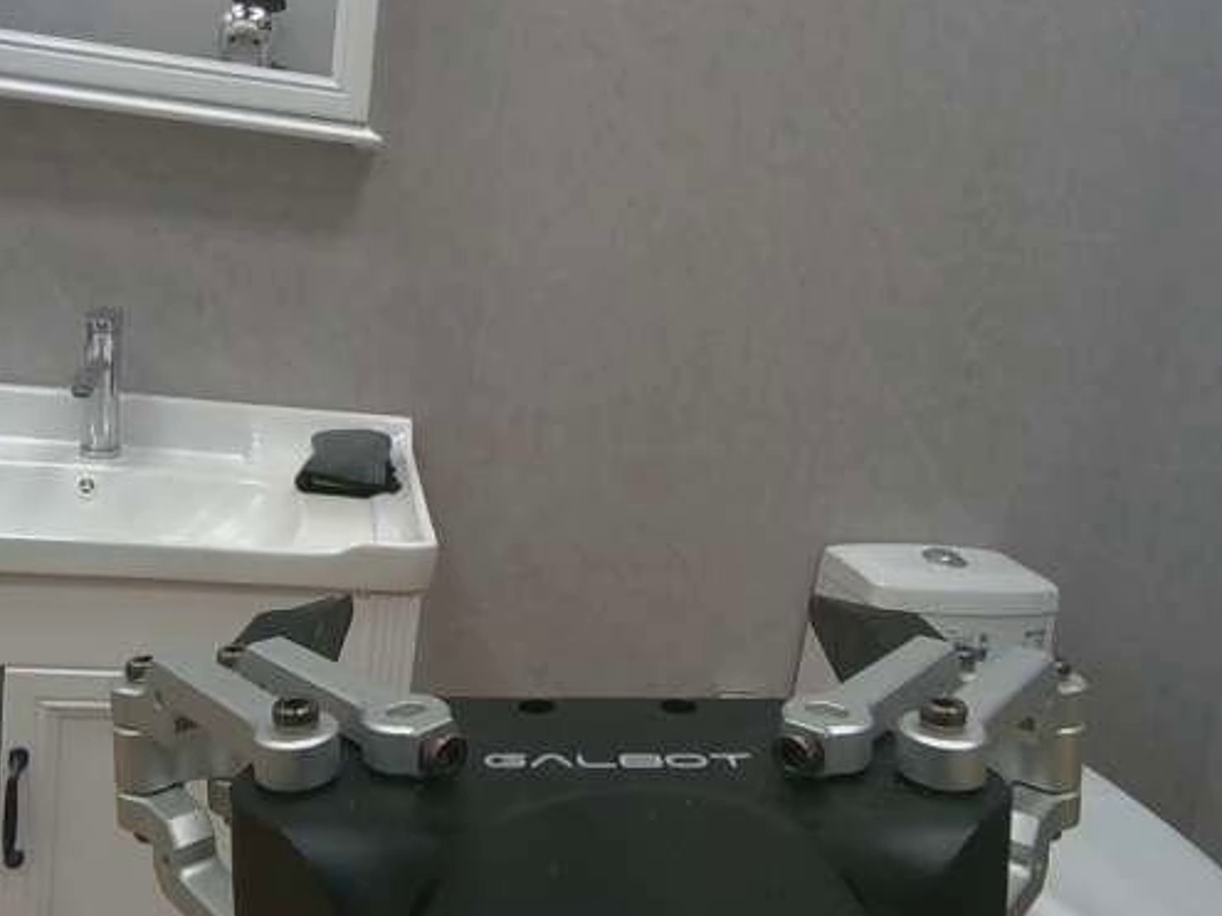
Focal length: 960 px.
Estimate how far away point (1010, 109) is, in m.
1.416
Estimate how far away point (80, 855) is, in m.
0.910
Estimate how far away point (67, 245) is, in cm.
121.9
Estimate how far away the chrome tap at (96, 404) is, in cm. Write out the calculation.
Real span ≈ 19.1 cm
Opposite edges: (95, 458), (98, 307)
Apparent span = √((98 - 95)² + (458 - 307)²) = 151 px
Depth = focal length × real span / apparent span = 960 × 19.1 / 151 = 121.4 cm
